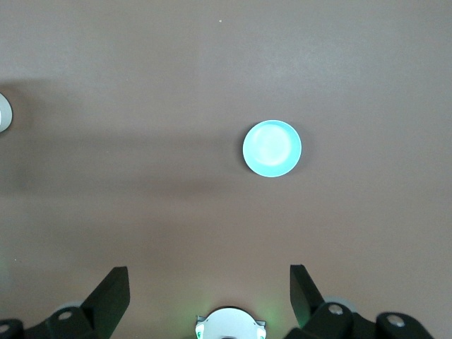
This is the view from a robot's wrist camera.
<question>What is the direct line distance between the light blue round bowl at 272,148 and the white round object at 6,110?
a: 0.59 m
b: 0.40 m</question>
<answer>a</answer>
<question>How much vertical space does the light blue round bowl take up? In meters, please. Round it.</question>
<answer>0.03 m</answer>
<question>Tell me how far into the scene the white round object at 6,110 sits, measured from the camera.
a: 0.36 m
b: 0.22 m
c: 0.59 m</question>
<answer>c</answer>
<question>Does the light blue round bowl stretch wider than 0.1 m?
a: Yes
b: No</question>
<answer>a</answer>
